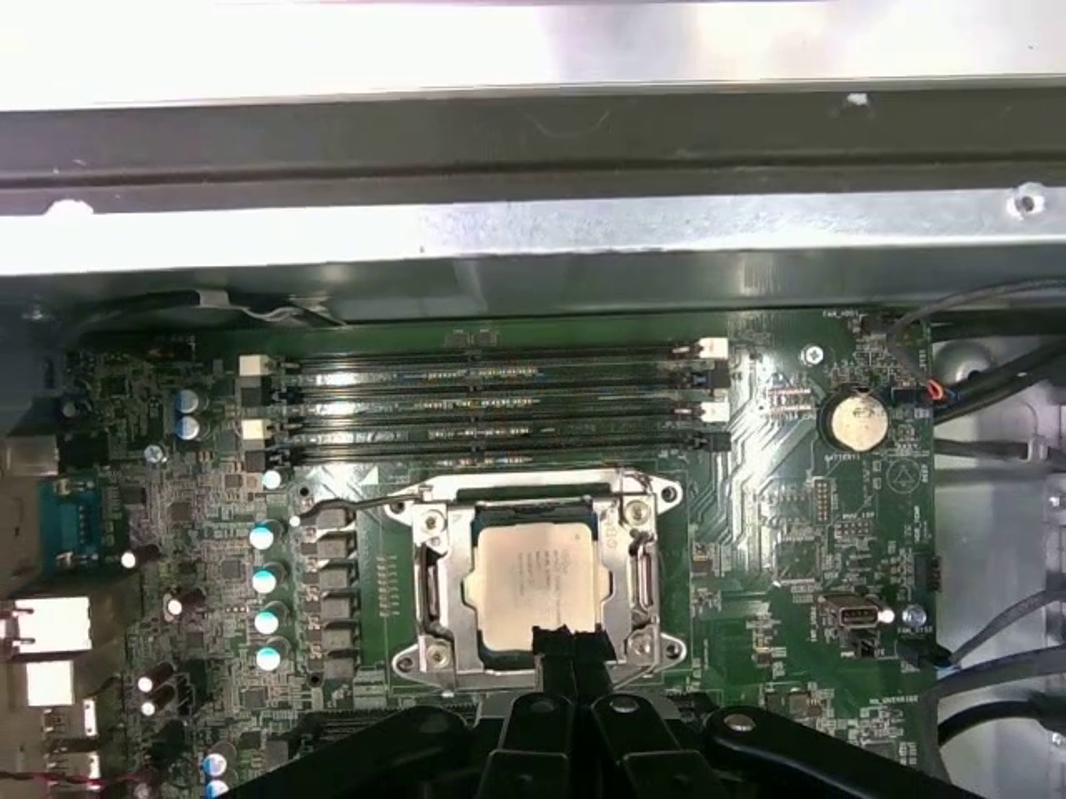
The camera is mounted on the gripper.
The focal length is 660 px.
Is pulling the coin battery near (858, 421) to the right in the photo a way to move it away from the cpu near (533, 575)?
Yes.
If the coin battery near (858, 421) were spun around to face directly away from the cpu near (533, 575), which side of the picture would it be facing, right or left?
Right.
